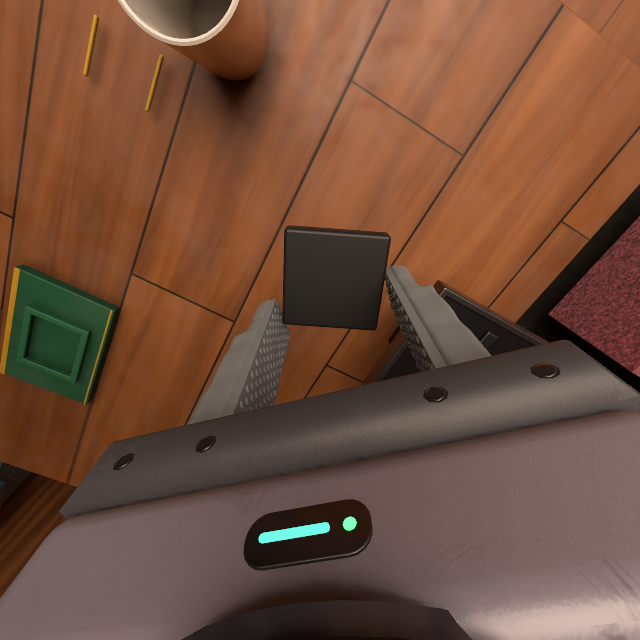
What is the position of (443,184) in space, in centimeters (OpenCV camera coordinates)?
(11.7, -12.8, 31.4)

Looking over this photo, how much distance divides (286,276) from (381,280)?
48 mm

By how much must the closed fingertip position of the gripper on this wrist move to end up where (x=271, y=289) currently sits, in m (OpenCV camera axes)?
(-0.061, -0.024, 0.177)

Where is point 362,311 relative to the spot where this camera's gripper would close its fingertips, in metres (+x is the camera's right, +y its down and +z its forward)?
(0.014, 0.005, -0.009)

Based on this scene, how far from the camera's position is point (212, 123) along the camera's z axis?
0.296 metres

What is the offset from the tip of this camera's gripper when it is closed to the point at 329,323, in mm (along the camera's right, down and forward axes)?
(-3, 11, -6)

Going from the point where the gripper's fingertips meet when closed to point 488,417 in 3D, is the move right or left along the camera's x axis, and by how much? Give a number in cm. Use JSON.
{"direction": "right", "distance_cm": 2.1}

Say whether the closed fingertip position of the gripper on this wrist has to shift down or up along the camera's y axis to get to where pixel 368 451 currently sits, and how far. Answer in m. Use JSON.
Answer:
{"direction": "down", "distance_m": 0.033}

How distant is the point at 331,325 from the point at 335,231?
0.050 m

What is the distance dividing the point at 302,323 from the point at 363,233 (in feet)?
0.186

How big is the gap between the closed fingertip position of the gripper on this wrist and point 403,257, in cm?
18.6

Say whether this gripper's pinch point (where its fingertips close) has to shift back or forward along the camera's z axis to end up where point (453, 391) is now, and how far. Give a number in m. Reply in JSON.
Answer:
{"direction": "back", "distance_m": 0.120}

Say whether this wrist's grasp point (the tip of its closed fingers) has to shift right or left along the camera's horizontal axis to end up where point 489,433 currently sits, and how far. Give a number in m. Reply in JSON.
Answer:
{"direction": "right", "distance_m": 0.021}

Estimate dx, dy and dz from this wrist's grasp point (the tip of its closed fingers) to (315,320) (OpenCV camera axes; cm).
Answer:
(-1.1, 1.0, -0.6)

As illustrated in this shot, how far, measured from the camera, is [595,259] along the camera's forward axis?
1126 mm

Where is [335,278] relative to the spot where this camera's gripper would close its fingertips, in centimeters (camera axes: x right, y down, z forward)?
(0.0, -1.2, -1.7)

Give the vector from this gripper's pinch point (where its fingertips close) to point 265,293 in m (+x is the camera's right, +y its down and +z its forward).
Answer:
(-0.068, -0.020, 0.180)

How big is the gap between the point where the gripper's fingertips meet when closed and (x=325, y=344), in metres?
0.209

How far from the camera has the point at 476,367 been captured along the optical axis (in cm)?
7.0

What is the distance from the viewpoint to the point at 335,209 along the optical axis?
0.325m
